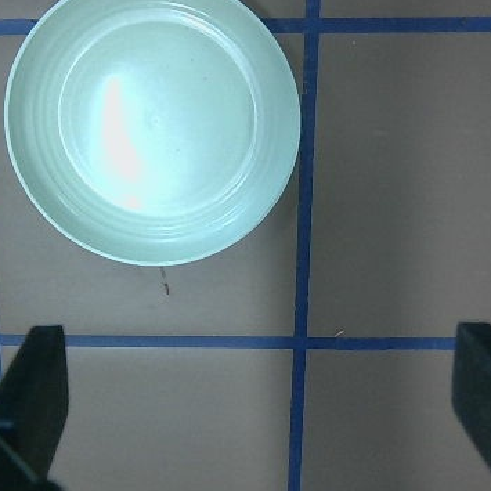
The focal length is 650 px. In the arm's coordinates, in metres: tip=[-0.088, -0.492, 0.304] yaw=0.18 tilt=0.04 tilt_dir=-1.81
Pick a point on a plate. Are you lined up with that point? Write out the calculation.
Plate: at (154, 107)
Spot straight below the gripper: (245, 134)
Error right in the picture ≈ -0.063 m
Error up in the picture ≈ 0.020 m
Picture right, in the arm's axes = (cos(yaw), sin(yaw)) = (cos(0.18), sin(0.18)) = (0.984, 0.179)
Picture up, in the arm's axes = (-sin(yaw), cos(yaw)) = (-0.179, 0.984)
Move = error right × picture right + error up × picture up = -0.063 × (0.984, 0.179) + 0.020 × (-0.179, 0.984) = (-0.066, 0.008) m
Target = tip + move = (-0.088, -0.492) + (-0.066, 0.008) = (-0.154, -0.484) m
Length of the move = √((-0.066)² + 0.008²) = 0.066 m
Lined up (within 0.02 m)? 0.066 ≥ 0.02, so no
